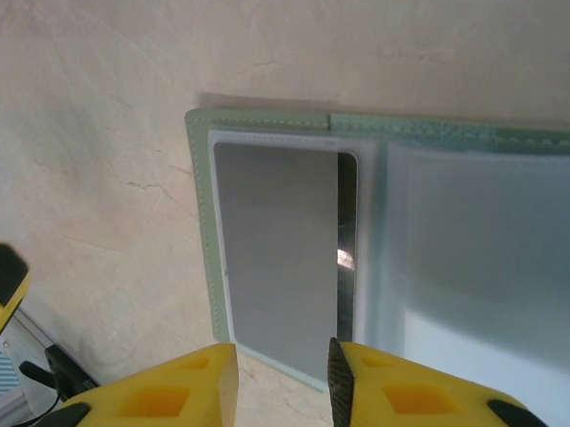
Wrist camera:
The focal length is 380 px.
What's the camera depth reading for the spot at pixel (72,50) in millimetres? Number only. 180
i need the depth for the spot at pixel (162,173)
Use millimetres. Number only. 171
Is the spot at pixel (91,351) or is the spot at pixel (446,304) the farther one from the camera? spot at pixel (91,351)
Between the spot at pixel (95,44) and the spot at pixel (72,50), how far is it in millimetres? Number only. 22
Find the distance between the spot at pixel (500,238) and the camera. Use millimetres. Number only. 93
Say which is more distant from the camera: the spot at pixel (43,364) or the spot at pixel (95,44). spot at pixel (43,364)
